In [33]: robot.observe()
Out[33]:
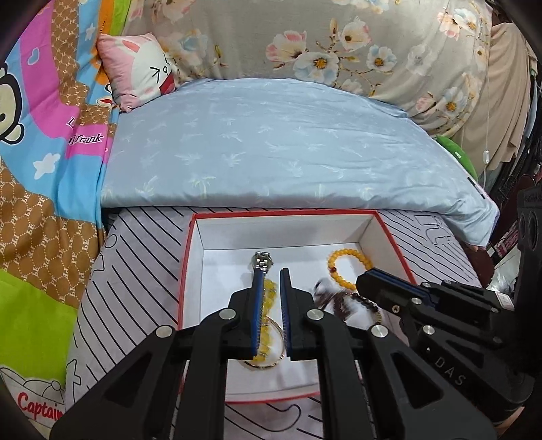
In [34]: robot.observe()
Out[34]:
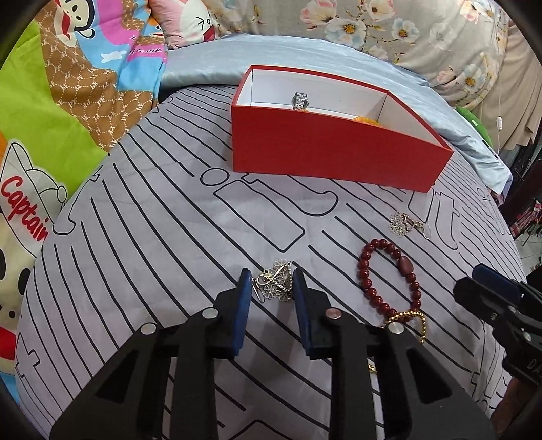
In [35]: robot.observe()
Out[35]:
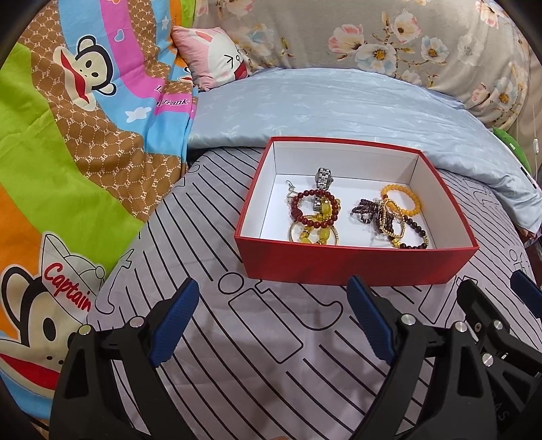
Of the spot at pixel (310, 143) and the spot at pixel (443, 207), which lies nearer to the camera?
spot at pixel (443, 207)

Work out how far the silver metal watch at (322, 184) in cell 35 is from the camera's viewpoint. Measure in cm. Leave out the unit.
26.1

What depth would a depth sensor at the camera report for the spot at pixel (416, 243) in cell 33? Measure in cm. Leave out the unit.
30.0

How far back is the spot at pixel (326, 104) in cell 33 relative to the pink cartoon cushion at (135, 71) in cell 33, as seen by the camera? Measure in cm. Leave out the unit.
25.1

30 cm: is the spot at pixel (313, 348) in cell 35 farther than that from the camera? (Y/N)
N

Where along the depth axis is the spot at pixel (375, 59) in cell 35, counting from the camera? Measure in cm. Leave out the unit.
71.4

